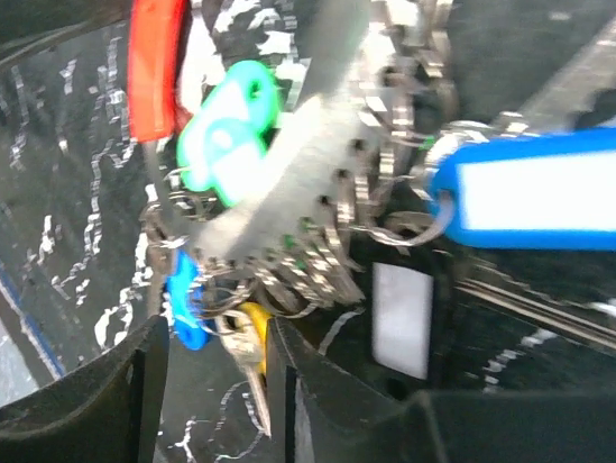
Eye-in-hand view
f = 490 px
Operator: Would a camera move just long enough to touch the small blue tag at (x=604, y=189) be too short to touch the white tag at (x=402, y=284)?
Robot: yes
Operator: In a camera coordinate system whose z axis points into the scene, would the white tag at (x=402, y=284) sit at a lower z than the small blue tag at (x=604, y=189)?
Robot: no
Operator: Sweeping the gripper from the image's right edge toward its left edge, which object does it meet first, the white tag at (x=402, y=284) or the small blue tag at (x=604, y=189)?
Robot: the small blue tag
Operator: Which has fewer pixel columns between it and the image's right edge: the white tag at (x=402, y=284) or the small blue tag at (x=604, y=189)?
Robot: the small blue tag
